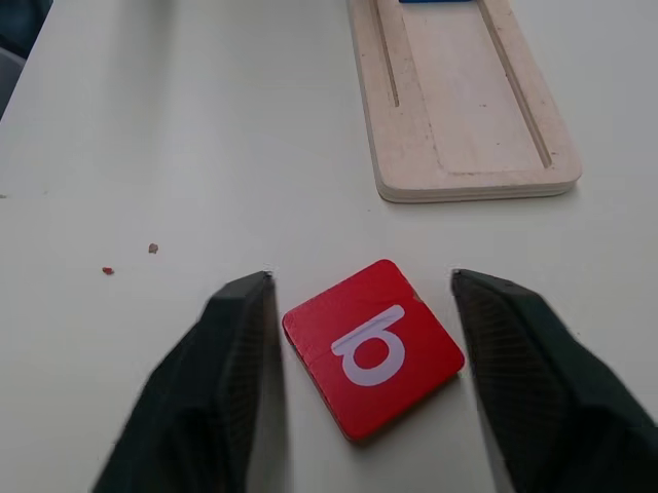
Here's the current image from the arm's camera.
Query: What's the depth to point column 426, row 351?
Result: 9.4 cm.
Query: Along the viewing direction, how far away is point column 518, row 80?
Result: 14.1 cm.
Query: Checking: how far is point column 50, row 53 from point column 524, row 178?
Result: 17.1 cm.
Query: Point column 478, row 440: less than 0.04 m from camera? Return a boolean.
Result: False
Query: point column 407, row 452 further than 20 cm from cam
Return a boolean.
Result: False
